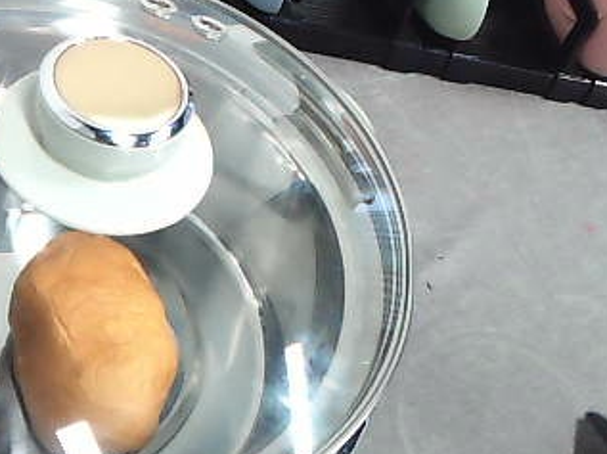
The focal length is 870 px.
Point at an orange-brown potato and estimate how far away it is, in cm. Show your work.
Location: (96, 349)
Endpoints: (14, 350), (172, 336)
Size in pixels = sqrt((172 - 14)^2 + (350 - 336)^2) = 159 px
Actual size: about 6.0 cm
Depth = focal length * actual size / size in pixels = 870 * 6.0 / 159 = 32.8 cm
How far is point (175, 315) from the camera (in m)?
0.420
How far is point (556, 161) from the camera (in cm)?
66.6
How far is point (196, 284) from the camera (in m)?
0.426
